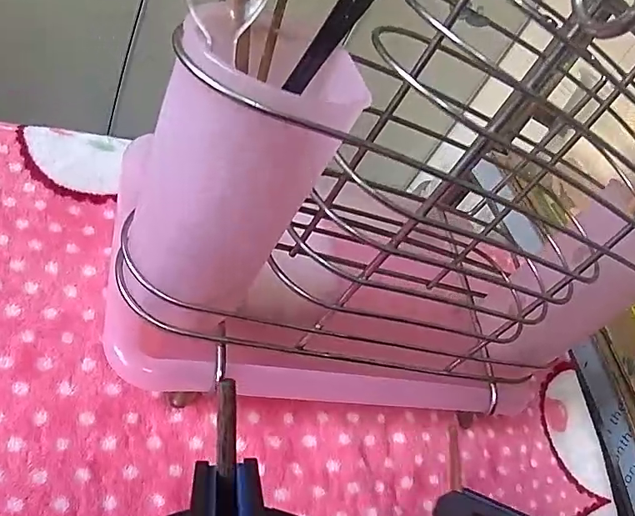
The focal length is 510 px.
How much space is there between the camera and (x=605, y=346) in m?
0.462

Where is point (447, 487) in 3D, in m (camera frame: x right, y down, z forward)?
(0.083, 0.133, 0.281)

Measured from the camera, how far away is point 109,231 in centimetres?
27.8

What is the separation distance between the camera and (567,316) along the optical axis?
0.866ft

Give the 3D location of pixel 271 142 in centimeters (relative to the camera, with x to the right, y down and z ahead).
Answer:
(-1.3, -3.4, 14.7)

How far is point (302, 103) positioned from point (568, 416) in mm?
363

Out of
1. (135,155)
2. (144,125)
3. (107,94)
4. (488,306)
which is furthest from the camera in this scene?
(144,125)

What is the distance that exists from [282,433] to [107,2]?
2.694ft

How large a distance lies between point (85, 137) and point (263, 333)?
0.190 meters

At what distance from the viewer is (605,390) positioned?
0.453m

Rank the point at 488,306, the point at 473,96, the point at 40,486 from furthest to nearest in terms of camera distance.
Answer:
the point at 473,96
the point at 488,306
the point at 40,486

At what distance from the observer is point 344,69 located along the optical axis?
0.536 ft

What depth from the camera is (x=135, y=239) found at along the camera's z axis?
0.644 feet

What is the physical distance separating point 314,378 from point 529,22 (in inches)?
43.98

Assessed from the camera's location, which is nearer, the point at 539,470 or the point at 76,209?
the point at 76,209

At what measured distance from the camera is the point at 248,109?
13.7 centimetres

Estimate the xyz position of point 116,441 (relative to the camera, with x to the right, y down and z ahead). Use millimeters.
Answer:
(-90, 81, 207)

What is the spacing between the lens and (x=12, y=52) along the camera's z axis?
765 mm

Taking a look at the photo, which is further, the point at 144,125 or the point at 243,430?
the point at 144,125

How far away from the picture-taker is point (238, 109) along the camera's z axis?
5.40 inches

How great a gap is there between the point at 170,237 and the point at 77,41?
825 mm

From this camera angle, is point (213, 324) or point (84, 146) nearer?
point (213, 324)

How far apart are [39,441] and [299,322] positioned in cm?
13.5
